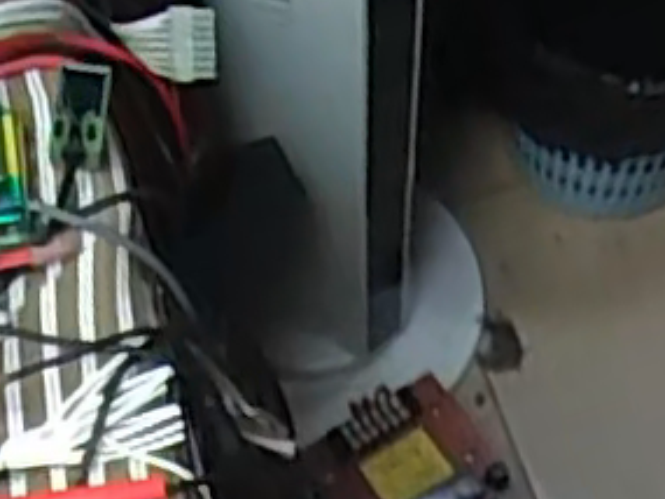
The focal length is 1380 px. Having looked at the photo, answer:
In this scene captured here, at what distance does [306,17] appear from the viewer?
2.709ft

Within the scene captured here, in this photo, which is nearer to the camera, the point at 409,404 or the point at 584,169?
the point at 409,404

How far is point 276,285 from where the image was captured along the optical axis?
100.2 cm

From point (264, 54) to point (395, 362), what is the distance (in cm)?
39.8

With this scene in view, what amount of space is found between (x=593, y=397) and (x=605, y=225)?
0.539 feet

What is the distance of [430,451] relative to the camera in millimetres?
1004

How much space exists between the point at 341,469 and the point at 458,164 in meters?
0.337

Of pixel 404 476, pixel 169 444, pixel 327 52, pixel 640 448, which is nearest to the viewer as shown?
pixel 169 444

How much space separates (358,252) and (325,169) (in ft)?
0.374

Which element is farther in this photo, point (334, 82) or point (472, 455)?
point (472, 455)

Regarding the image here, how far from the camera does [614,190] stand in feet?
3.944

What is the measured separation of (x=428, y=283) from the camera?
1.199 meters

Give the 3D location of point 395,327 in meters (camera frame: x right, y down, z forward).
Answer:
(0.054, 0.066, 1.177)

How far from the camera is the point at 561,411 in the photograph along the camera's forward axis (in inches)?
45.57

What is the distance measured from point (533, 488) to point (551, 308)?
0.557ft

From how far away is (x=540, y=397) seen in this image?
1.164 m

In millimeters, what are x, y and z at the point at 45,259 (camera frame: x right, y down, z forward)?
(-95, 3, 458)

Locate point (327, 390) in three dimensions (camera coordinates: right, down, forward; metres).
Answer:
(-0.004, 0.115, 1.133)

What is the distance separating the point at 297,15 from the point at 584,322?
48.8 cm

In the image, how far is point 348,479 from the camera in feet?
3.347

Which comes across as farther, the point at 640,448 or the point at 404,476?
the point at 640,448

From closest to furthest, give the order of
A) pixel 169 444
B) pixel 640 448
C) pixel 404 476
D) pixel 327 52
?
pixel 169 444
pixel 327 52
pixel 404 476
pixel 640 448

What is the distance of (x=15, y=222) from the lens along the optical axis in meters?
0.463
